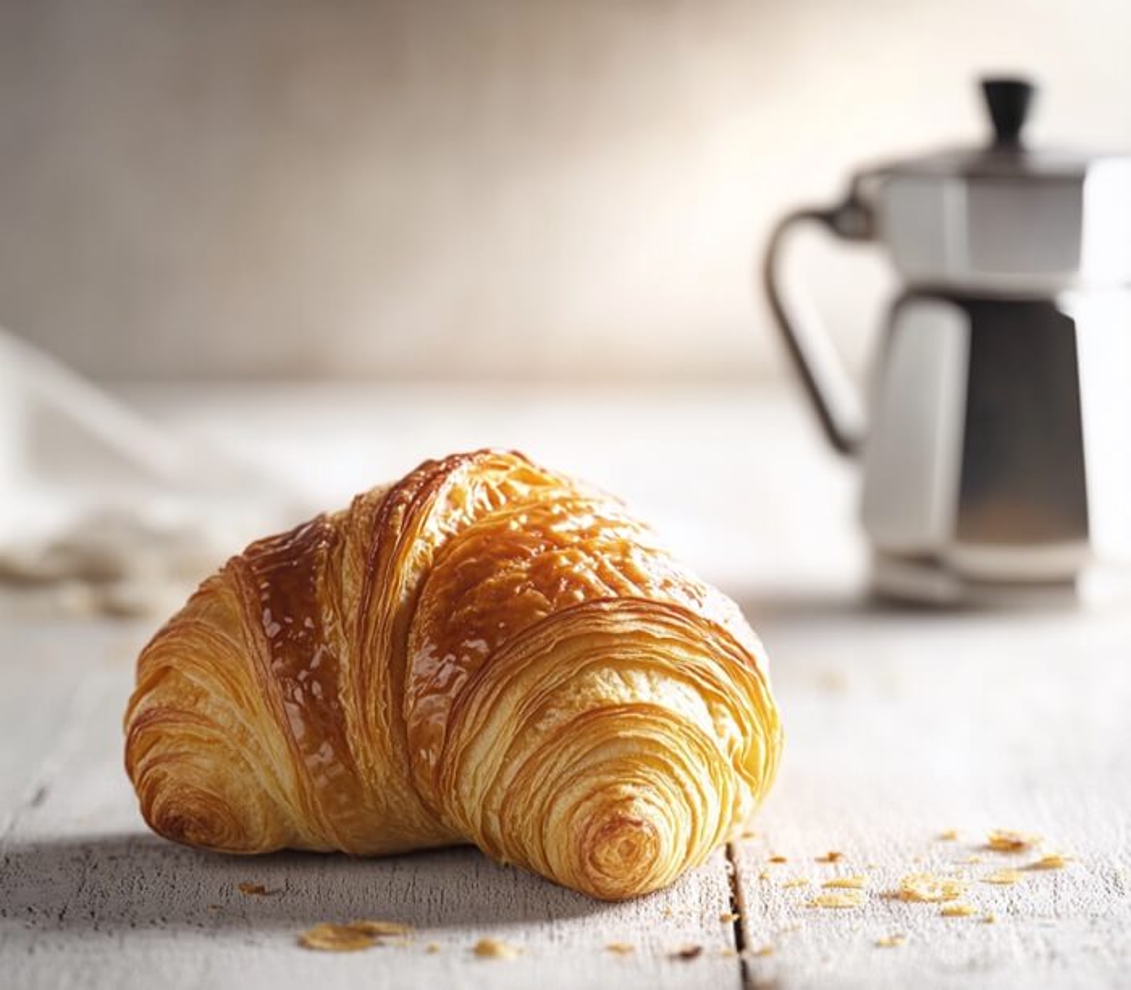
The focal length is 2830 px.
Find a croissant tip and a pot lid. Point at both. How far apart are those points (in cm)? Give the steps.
Croissant tip: at (621, 856), depth ≈ 58.0 cm
Pot lid: at (1002, 146), depth ≈ 83.8 cm
Gap across the image ≈ 21.3 cm
Depth gap = 83.8 − 58.0 = 25.8 cm
Total distance = √(gap across the image² + depth gap²) = √(21.3² + 25.8²) = 33.5 cm
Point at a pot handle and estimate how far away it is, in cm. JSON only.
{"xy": [813, 333], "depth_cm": 89.6}
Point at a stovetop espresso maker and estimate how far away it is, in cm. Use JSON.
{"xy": [986, 365], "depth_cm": 83.7}
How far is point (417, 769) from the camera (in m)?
0.598
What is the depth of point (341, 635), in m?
0.603
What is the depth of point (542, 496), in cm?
63.2
